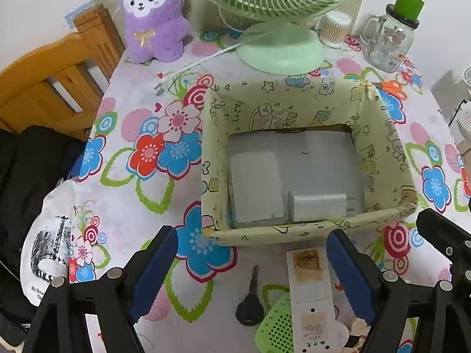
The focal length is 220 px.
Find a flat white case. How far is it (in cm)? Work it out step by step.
Pixel: (256, 185)
Edges: (232, 188), (281, 183)
Apparent size = sqrt((281 - 232)^2 + (188 - 183)^2) = 49 px
True size ≈ 5.3 cm
Depth = focal length * true size / apparent size = 220 * 5.3 / 49 = 23.8 cm
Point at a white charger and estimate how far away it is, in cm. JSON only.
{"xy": [318, 206], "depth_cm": 20.8}
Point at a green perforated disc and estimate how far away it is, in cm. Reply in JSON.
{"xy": [277, 331], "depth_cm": 18.9}
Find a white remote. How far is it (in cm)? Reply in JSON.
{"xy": [309, 296], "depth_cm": 19.2}
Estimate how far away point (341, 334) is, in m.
0.18
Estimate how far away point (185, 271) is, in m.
0.23
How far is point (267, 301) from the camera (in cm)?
21.9
